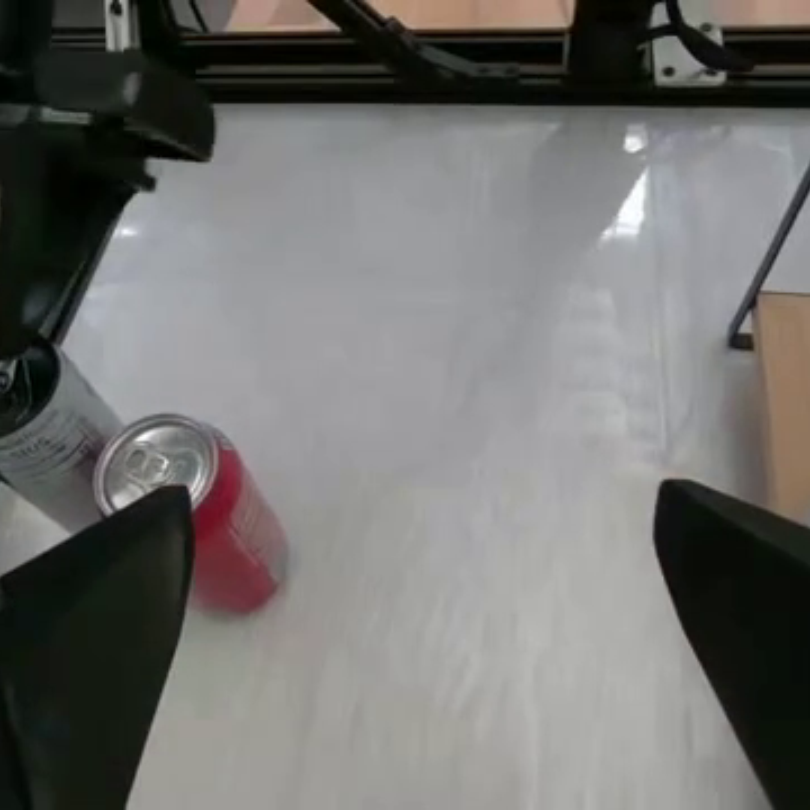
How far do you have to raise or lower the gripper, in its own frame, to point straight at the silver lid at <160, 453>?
You'd move 0.071 m down.
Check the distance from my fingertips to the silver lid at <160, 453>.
0.217 m, roughly.
